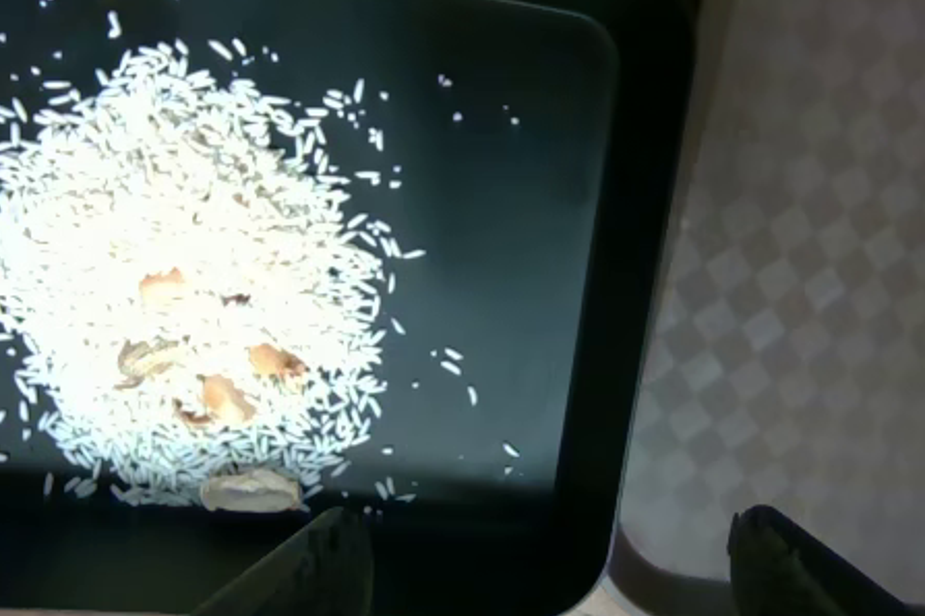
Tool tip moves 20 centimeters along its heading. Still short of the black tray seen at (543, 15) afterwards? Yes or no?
no
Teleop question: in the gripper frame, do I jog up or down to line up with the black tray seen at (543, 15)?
up
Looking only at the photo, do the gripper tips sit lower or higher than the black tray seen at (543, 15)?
lower
